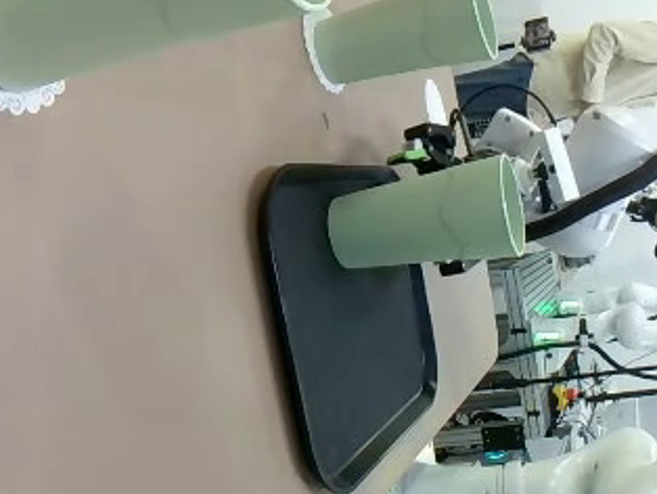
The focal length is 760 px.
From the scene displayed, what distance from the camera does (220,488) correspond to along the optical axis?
45.5 cm

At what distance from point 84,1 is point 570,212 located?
55.8 cm

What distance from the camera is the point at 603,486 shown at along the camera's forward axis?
0.930m

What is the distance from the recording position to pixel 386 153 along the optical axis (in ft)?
3.035

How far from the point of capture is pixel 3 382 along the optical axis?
0.309m

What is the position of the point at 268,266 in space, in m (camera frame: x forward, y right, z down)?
(0.560, -0.044, 0.014)

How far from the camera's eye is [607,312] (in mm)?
2713

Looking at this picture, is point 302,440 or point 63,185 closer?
point 63,185

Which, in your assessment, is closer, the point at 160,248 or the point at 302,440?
the point at 160,248

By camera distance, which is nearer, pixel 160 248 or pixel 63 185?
pixel 63 185

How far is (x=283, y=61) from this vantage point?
2.210 feet

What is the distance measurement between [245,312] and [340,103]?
34.4cm

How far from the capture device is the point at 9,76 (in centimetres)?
32.8

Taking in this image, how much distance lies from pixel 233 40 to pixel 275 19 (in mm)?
304

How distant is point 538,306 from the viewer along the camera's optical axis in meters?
2.690

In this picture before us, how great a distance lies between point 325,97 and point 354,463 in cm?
36.1

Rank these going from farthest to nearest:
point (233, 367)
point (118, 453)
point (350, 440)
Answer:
point (350, 440) → point (233, 367) → point (118, 453)

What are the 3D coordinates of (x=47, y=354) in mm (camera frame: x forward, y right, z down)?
(339, -133, 48)

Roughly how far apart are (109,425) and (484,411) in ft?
7.625

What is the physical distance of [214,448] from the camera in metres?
0.458

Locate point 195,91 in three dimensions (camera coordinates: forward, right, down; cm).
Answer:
(51.8, -9.2, -10.9)

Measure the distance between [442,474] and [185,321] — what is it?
2.331 feet

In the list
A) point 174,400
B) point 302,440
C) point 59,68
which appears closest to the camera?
point 59,68
